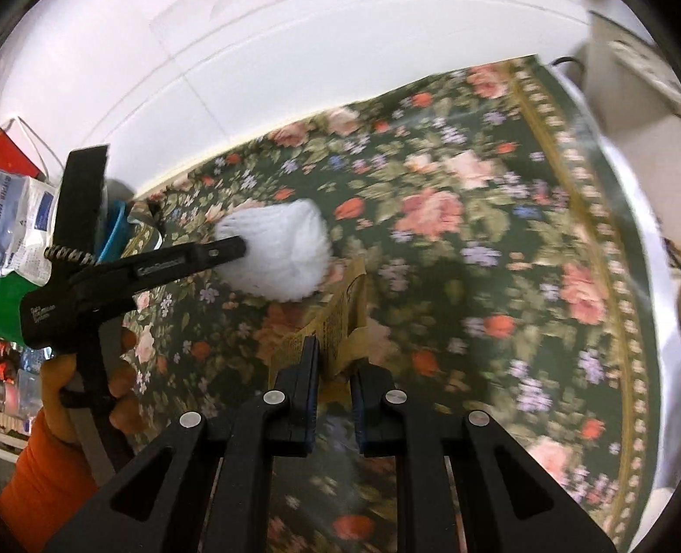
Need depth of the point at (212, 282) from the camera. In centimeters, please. It's about 25.3cm away.
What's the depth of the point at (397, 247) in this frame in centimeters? That's 20.9cm.
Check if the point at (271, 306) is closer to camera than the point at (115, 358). no
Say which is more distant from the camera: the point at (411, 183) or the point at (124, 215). Probably the point at (124, 215).
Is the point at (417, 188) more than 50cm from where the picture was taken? no
